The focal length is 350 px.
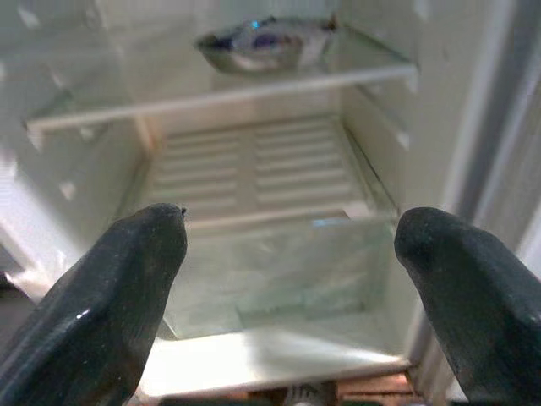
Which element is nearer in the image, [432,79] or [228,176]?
[432,79]

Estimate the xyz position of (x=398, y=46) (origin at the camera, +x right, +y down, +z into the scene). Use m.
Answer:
(0.136, -0.169, 0.365)

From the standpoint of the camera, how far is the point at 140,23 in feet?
1.750

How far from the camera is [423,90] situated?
1.086ft

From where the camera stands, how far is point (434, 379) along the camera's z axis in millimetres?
463

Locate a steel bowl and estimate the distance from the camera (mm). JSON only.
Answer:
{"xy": [258, 46], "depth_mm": 360}

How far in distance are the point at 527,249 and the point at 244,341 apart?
1.486 ft

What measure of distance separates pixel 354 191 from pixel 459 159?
0.163 metres

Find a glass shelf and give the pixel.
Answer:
(220, 94)

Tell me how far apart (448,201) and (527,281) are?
0.296 meters

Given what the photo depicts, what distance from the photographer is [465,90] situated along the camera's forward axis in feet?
0.901

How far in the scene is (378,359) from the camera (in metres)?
0.541

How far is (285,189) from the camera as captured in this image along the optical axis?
47.5 cm

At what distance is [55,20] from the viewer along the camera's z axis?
416mm

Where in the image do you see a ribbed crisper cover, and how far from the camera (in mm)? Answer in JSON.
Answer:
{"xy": [263, 161], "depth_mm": 534}

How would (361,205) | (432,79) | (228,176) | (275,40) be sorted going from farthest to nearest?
(228,176) > (361,205) > (275,40) > (432,79)

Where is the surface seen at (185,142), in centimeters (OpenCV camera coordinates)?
(-15.4, -11.1, 61.3)

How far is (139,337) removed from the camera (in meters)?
0.074

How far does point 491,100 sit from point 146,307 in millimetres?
285

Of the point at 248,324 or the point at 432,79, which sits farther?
the point at 248,324
